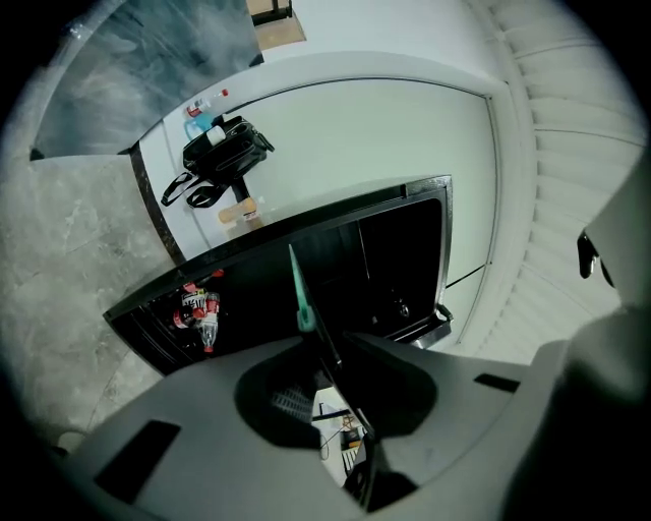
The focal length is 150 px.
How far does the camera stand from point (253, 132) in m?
0.463

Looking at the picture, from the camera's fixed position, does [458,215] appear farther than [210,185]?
Yes

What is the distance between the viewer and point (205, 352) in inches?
16.59

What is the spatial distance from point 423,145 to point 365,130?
1.329 ft

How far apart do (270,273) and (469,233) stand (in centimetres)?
163.8

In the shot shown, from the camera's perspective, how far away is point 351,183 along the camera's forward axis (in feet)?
2.671

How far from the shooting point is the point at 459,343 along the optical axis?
209.6cm

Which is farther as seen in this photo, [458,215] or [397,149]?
[458,215]

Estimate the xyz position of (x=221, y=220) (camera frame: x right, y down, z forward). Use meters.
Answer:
(-0.500, -0.184, 0.627)

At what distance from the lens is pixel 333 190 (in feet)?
2.684

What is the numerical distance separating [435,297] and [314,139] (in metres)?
0.881

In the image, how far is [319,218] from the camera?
211 millimetres

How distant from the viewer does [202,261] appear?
20.7 centimetres

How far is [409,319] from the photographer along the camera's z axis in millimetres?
388

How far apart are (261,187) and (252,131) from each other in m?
0.316

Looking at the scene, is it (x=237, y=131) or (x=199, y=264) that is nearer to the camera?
(x=199, y=264)

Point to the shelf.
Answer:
(306, 295)

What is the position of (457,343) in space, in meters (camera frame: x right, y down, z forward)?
(2.381, 1.548, 2.115)
